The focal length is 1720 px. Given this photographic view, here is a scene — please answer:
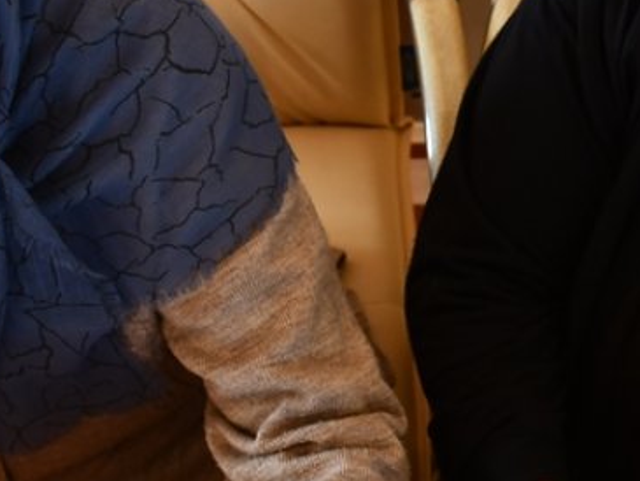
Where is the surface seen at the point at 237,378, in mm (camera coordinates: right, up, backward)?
(-58, -98, -1233)

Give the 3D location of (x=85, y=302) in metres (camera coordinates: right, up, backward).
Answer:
(-0.17, -0.04, -1.24)

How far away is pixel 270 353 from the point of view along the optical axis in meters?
1.22

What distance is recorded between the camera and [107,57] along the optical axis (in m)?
1.16

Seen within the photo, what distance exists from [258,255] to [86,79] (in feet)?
0.56

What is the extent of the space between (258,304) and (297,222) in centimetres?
7

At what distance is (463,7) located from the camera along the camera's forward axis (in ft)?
7.40

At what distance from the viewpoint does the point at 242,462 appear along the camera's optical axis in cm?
124

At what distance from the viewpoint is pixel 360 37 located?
1.65 metres

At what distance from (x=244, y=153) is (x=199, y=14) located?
10 cm

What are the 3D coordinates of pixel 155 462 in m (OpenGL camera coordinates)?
(-0.14, -0.18, -1.43)

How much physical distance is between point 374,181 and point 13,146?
57 centimetres

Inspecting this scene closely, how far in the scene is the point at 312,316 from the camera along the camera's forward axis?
4.03 feet

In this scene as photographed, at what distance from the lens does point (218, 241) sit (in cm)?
120

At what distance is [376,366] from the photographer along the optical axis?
4.09 ft

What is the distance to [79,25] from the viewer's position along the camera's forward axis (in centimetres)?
115
